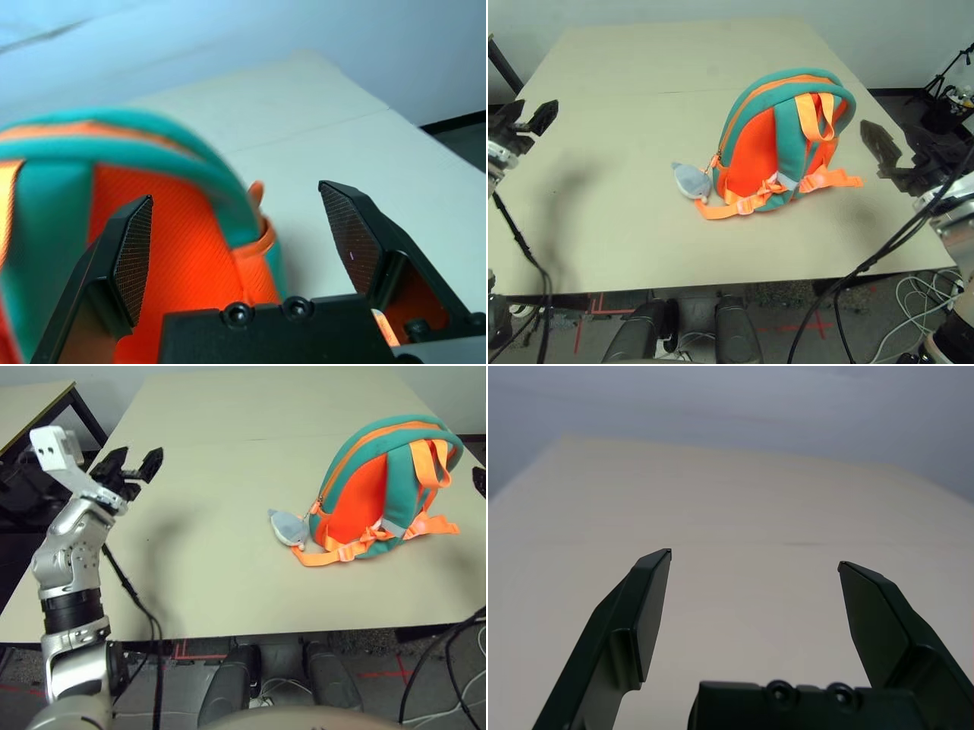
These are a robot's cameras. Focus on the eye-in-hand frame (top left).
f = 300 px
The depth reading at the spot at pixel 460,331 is six centimetres.
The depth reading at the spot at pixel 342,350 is six centimetres.
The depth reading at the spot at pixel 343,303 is seven centimetres.
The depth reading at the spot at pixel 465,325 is six centimetres.
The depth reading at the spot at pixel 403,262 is eight centimetres.
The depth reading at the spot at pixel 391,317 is nine centimetres.
